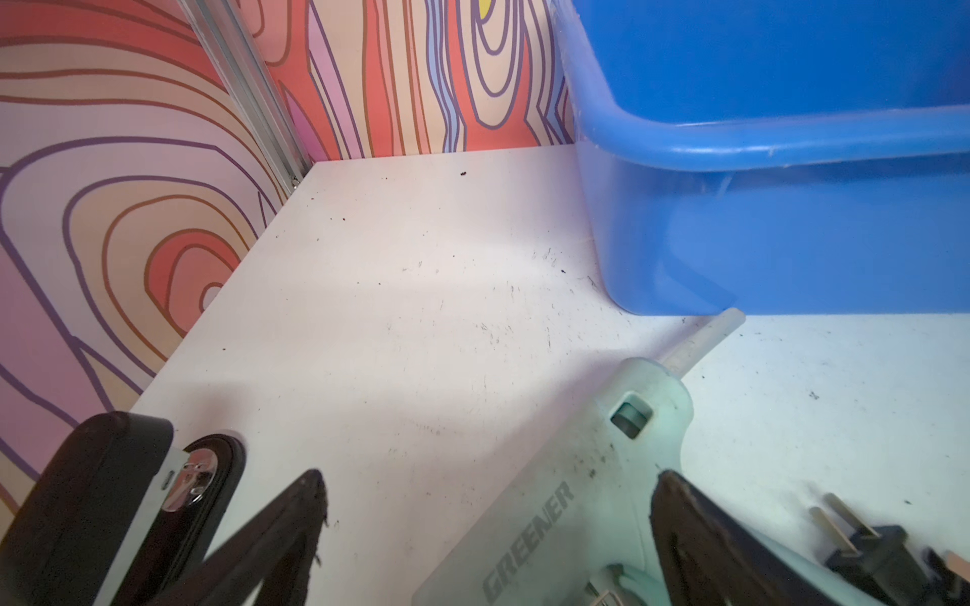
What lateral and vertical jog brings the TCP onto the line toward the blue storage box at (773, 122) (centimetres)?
Right: 9.8 centimetres; up: 8.6 centimetres

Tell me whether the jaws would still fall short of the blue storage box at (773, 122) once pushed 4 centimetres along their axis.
Yes

